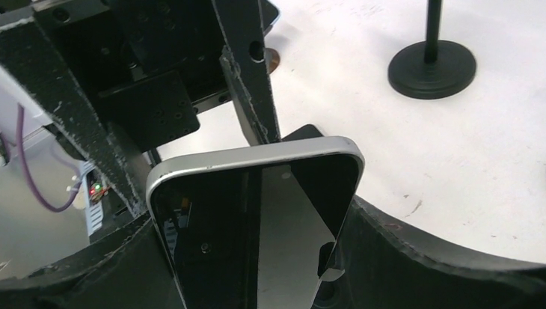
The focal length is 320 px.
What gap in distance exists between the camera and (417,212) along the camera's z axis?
346 millimetres

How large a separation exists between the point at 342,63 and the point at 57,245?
53.9 cm

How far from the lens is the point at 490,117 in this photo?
39.3 cm

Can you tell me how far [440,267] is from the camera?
0.218 ft

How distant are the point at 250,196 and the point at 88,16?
0.332ft

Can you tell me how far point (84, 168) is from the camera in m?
0.572

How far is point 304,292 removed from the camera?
143 mm

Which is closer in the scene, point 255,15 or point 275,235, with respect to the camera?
point 275,235

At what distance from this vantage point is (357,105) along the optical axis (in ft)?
1.543

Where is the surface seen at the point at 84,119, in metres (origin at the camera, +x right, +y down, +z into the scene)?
(-0.076, -0.014, 0.126)

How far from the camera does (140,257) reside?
0.279 feet

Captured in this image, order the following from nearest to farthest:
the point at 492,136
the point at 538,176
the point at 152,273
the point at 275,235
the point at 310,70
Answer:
the point at 152,273, the point at 275,235, the point at 538,176, the point at 492,136, the point at 310,70

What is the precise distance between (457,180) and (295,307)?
0.933 feet

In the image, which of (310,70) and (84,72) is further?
(310,70)

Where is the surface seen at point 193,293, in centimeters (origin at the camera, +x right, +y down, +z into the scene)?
(-3.1, 5.4, 12.3)

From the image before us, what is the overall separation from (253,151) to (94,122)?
7.4 centimetres

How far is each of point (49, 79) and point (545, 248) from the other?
0.387 m

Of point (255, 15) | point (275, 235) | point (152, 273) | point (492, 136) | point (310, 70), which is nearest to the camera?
point (152, 273)

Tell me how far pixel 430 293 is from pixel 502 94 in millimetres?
442

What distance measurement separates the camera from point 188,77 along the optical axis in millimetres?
163

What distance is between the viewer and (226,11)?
5.14 inches

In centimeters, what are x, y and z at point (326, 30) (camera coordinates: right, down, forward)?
(10.1, -23.7, 61.9)

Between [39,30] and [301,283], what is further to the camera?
[301,283]
